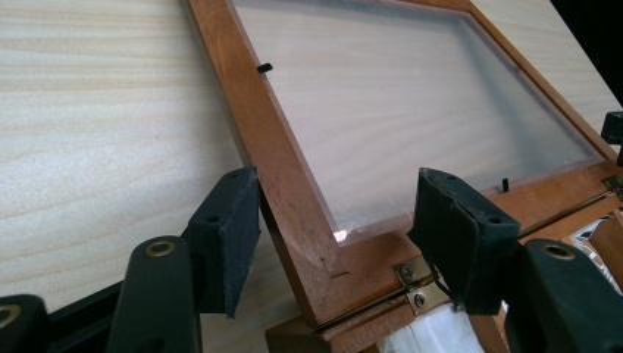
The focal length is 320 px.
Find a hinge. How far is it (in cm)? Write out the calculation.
Position in the image: (426, 297)
Opposite edges: (409, 261), (432, 308)
Apparent size = √((432 − 409)² + (308 − 261)²) = 52 px
Actual size ≈ 1.6 cm
Depth = focal length × actual size ÷ apparent size = 320 × 1.6 ÷ 52 = 9.8 cm
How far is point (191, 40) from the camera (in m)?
0.161
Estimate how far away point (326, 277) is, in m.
0.092
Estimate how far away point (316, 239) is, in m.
0.097
